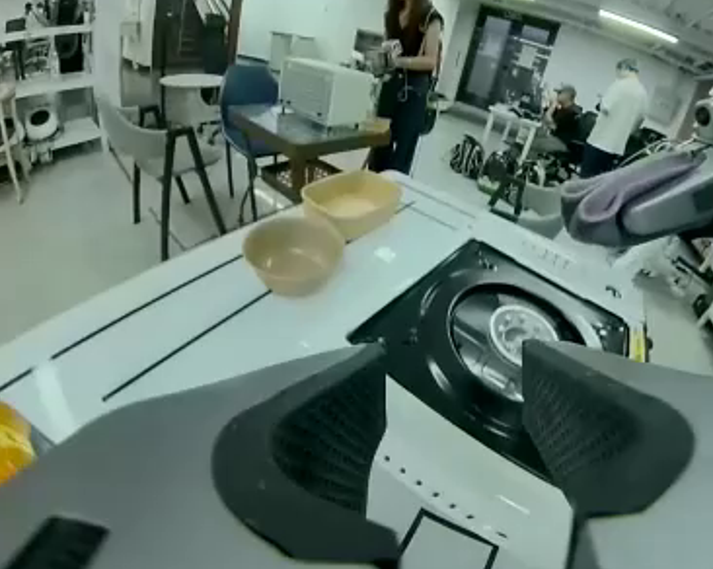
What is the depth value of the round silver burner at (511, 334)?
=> 0.25 m.
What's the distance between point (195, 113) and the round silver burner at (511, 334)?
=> 3.59 m.
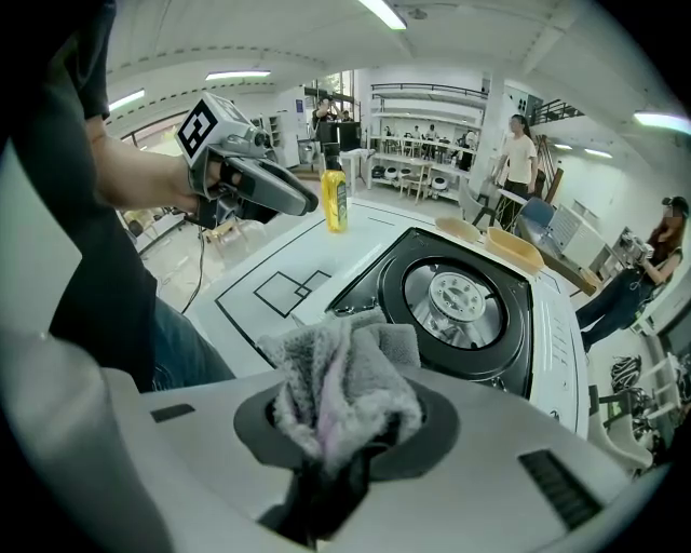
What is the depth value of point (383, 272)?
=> 0.20 m.
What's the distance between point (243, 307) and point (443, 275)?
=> 0.33 m.
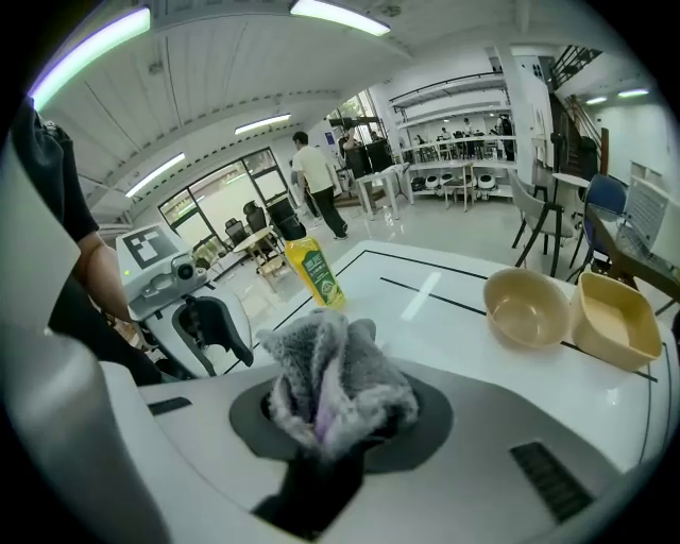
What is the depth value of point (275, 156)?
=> 4.03 m.
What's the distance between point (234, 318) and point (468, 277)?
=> 0.35 m.
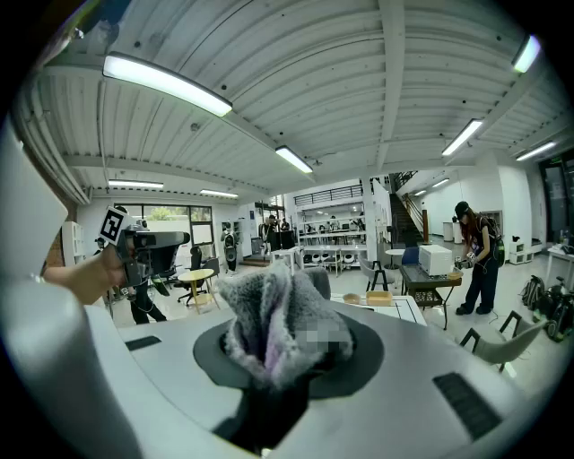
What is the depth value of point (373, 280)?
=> 1.72 m.
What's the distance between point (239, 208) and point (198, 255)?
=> 3.79 m.
